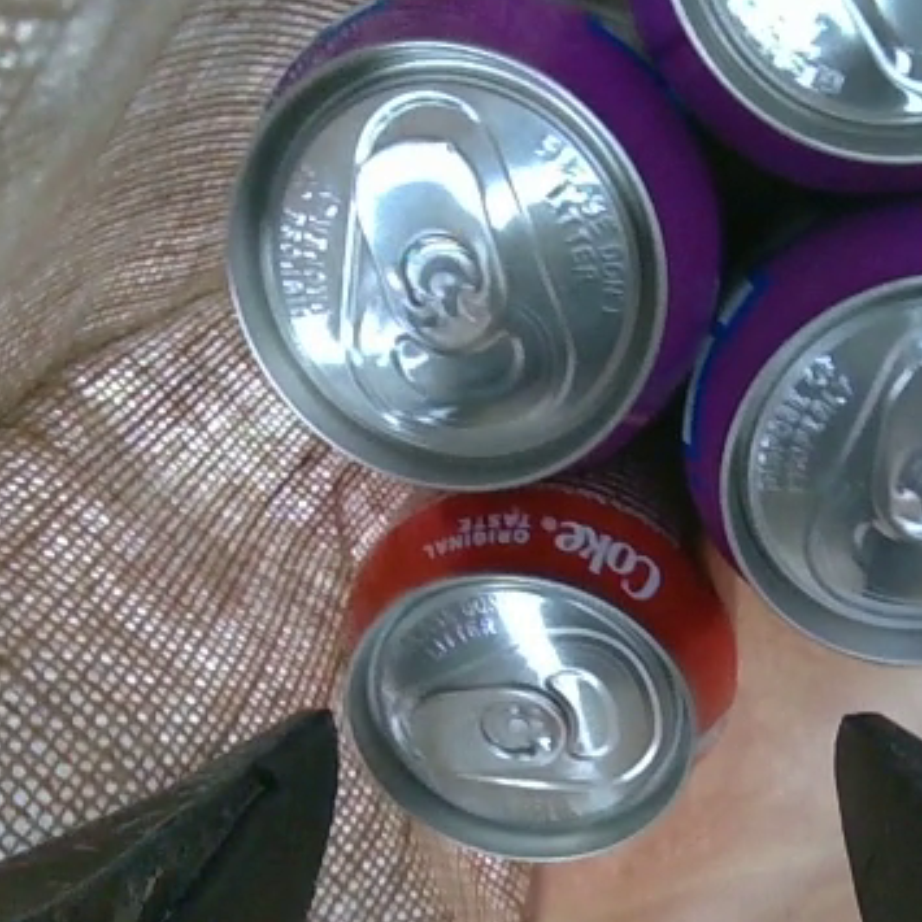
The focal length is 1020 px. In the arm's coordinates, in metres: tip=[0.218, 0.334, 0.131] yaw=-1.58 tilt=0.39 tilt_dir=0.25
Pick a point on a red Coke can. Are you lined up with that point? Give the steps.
Red Coke can: at (523, 697)
Spot straight below the gripper: (588, 706)
Gap right in the picture ~ -0.009 m
Gap up in the picture ~ 0.001 m
Picture right, in the arm's axes = (cos(yaw), sin(yaw)) = (cos(-1.58), sin(-1.58)) = (-0.009, -1.000)
Picture up, in the arm's axes = (-sin(yaw), cos(yaw)) = (1.000, -0.009)
Move = gap right * picture right + gap up * picture up = -0.009 * (-0.009, -1.000) + 0.001 * (1.000, -0.009) = (0.001, 0.009) m
New position = tip + move = (0.218, 0.334) + (0.001, 0.009) = (0.219, 0.343) m
Distance to move = sqrt(0.001**2 + 0.009**2) = 0.009 m
Lined up (within 0.02 m)? 0.009 < 0.02, so yes
